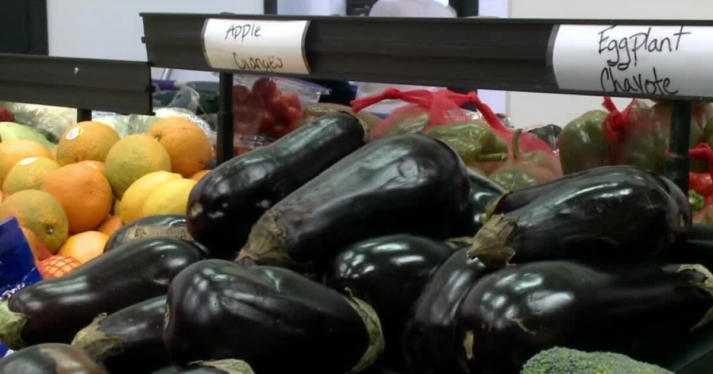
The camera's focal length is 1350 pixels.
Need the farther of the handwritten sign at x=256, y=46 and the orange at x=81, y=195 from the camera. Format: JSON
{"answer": "orange"}
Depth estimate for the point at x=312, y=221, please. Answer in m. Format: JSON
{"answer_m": 1.10}
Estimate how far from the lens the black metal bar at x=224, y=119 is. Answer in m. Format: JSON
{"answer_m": 1.50}
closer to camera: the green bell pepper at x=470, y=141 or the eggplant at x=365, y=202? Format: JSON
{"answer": "eggplant"}
